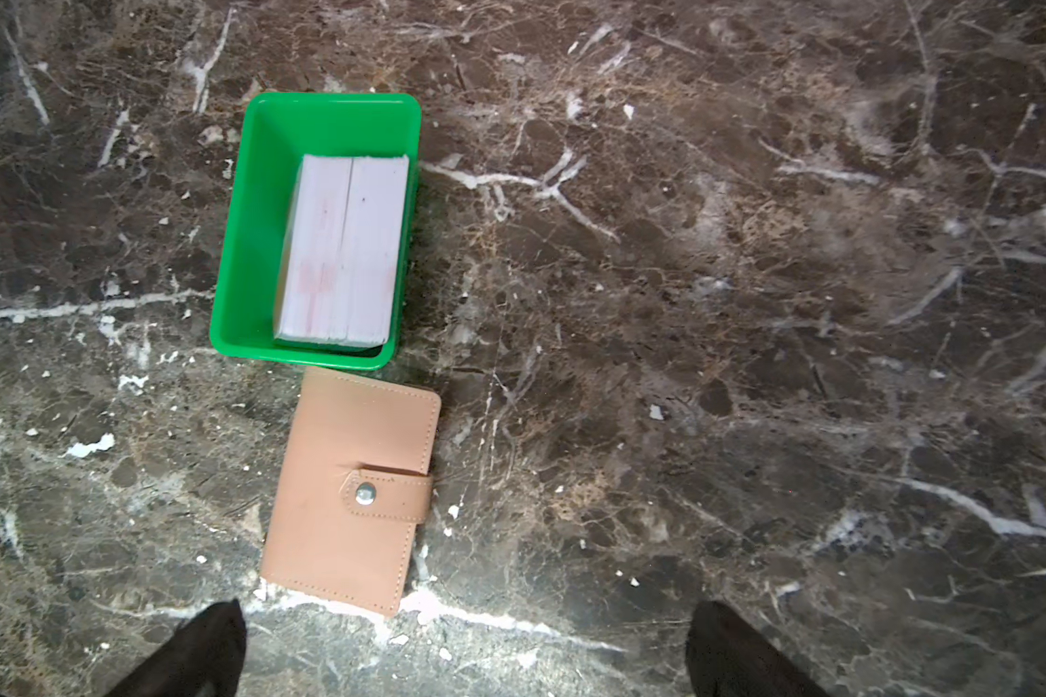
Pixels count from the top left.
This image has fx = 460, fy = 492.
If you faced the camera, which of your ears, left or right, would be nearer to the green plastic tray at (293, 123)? right
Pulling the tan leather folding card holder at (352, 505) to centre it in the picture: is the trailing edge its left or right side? left
